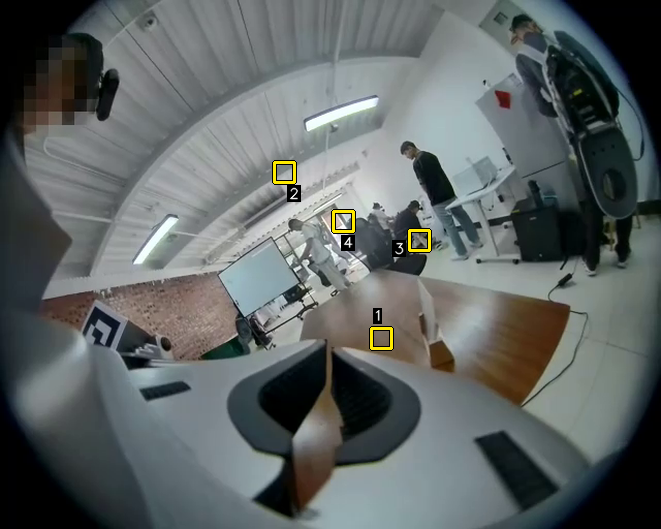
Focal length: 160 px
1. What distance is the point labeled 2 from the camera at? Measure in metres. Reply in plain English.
2.81 m.
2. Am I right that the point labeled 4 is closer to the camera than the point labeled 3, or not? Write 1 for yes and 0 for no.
0
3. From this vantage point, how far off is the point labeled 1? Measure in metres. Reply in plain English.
That's 0.42 m.
